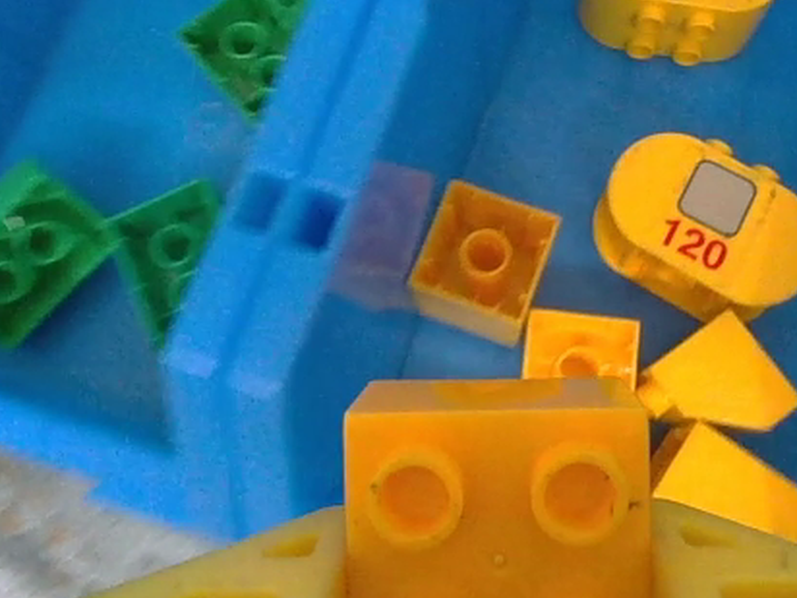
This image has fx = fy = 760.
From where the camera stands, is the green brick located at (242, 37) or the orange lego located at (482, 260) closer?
the orange lego
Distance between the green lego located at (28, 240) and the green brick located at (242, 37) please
9.0 cm
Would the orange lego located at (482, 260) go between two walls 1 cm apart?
nope
